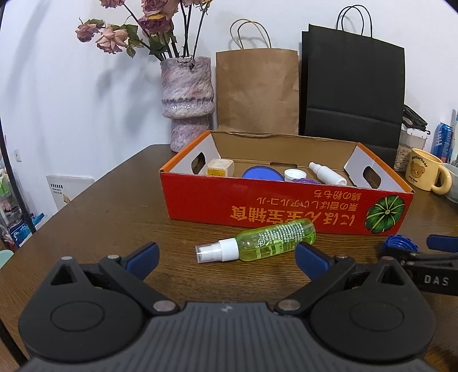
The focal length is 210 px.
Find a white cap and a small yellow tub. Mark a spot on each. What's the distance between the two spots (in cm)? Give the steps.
White cap: pixel (295, 174), depth ≈ 36.4 cm
Small yellow tub: pixel (219, 167), depth ≈ 35.4 cm
Offset across the image ≈ 13.3 cm
Depth offset = 36.4 - 35.4 = 1.0 cm
Distance = √(offset across the image² + depth offset²) = √(13.3² + 1.0²) = 13.3 cm
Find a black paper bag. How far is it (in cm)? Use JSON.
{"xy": [353, 83], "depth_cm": 36.7}
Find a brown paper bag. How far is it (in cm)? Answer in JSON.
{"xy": [258, 89], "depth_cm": 46.1}
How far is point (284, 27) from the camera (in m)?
0.42
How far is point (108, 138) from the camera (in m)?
0.68
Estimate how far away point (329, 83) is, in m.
0.38
